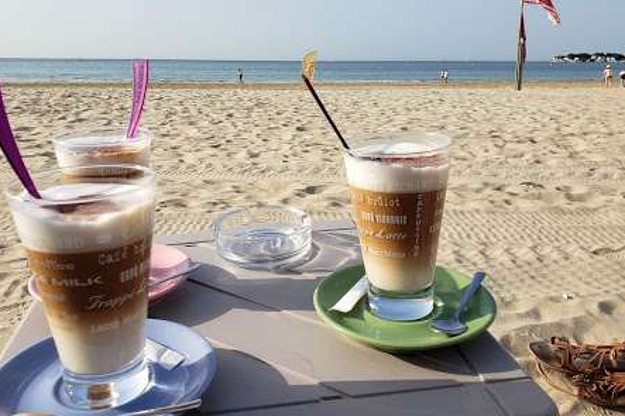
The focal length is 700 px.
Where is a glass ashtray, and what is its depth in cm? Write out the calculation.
Pixel: (263, 236)
Edges: (216, 239), (309, 234)
Span in pixels = √((309 − 216)² + (239 − 234)²) = 93 px
Real span ≈ 10.0 cm
Distance = focal length × real span / span in pixels = 700 × 10.0 / 93 = 75.3 cm
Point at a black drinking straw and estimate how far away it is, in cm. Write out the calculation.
Pixel: (325, 112)
Edges: (302, 74), (347, 148)
Span in pixels = √((347 − 302)² + (148 − 74)²) = 87 px
Real span ≈ 6.7 cm
Distance = focal length × real span / span in pixels = 700 × 6.7 / 87 = 53.9 cm
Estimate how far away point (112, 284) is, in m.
0.432
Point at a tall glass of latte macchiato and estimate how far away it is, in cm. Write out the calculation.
Pixel: (92, 272)
Edges: (81, 168), (106, 405)
Span in pixels = √((106 − 81)² + (405 − 168)²) = 238 px
Real span ≈ 14.9 cm
Distance = focal length × real span / span in pixels = 700 × 14.9 / 238 = 43.8 cm
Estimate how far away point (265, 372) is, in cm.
49.0
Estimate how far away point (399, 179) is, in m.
0.508
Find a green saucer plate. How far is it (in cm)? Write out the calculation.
Pixel: (405, 329)
Edges: (316, 310), (495, 315)
Span in pixels = √((495 − 316)² + (315 − 310)²) = 179 px
Real span ≈ 13.7 cm
Distance = focal length × real span / span in pixels = 700 × 13.7 / 179 = 53.6 cm
